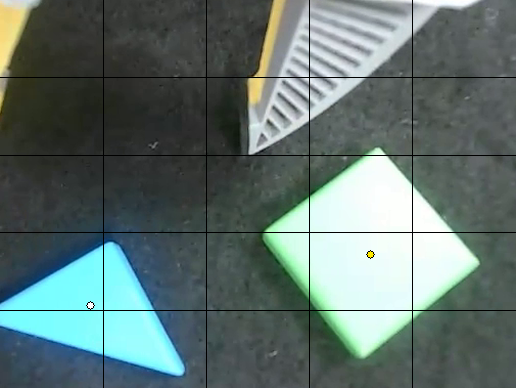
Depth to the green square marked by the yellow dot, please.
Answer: approximately 0.106 m
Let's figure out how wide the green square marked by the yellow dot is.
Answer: approximately 0.036 m
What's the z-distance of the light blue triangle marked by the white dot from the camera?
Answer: approximately 0.105 m
